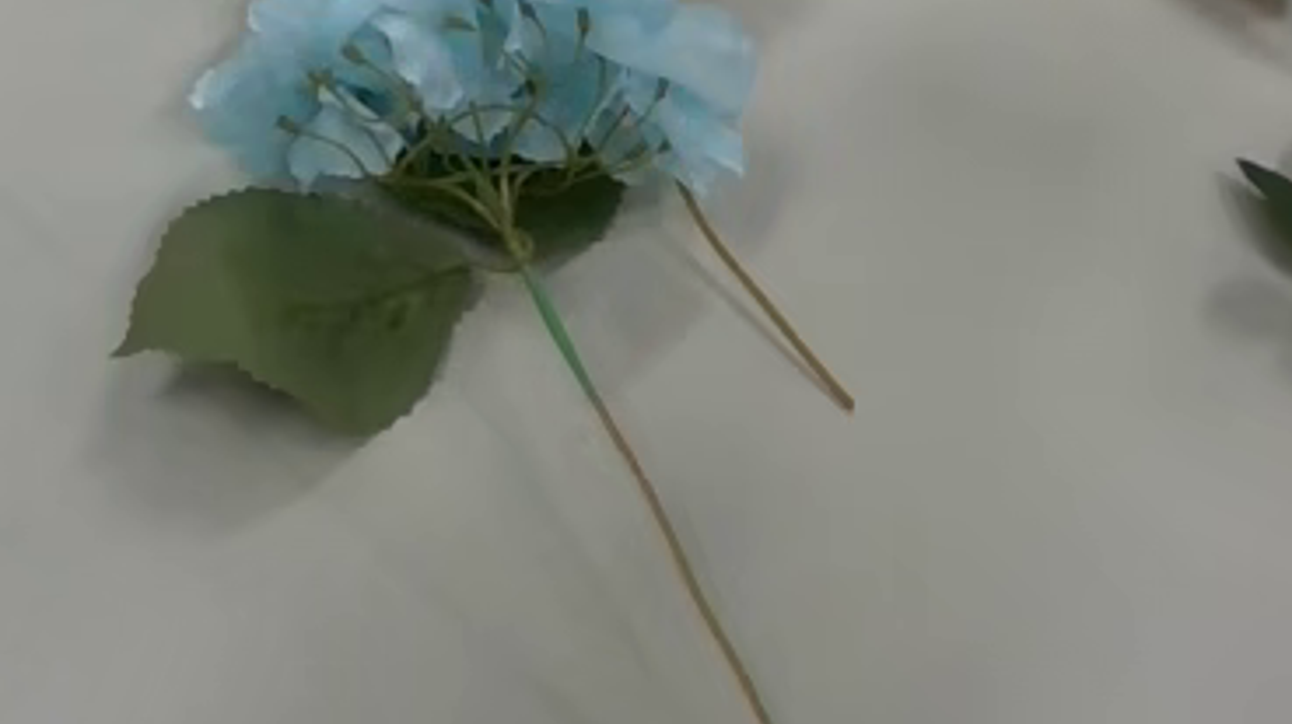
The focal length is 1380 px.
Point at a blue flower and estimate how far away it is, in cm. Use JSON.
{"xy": [512, 36], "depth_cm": 42.0}
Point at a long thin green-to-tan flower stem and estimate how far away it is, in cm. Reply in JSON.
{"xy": [547, 316], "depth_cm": 44.4}
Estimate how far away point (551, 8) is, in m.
0.427
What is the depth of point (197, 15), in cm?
47.4
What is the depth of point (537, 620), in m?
0.385
